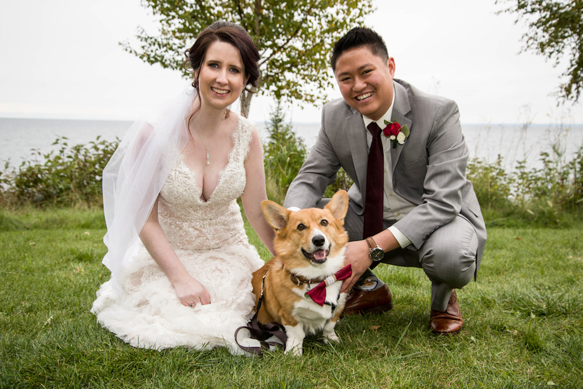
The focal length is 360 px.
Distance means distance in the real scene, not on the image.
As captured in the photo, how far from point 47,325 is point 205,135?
1.59 m

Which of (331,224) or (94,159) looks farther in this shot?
(94,159)

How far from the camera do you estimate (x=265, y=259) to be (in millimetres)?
3883

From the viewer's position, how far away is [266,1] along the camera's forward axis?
688 centimetres

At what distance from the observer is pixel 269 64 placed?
7.31m

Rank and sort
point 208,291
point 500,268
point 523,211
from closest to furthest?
1. point 208,291
2. point 500,268
3. point 523,211

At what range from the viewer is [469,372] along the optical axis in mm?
1858

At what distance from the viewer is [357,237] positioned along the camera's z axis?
8.97 ft

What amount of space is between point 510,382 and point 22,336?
268 centimetres

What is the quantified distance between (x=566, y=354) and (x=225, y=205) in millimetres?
2238

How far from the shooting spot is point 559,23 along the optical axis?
20.3 ft

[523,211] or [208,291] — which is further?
[523,211]

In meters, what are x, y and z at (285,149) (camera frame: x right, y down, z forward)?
(-0.10, -0.81, 6.54)

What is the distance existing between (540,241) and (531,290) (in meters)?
2.34

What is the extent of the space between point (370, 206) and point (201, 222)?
1.19 m

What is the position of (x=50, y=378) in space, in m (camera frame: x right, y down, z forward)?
(-1.16, 0.88, 1.74)

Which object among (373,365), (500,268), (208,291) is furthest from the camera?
(500,268)

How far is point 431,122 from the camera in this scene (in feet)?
7.79

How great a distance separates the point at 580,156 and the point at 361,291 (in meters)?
5.62

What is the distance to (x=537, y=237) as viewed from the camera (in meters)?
4.93

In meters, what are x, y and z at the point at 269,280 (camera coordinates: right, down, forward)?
(-0.14, 0.54, 2.25)

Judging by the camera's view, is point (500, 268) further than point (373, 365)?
Yes

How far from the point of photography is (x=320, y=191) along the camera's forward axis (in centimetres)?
277
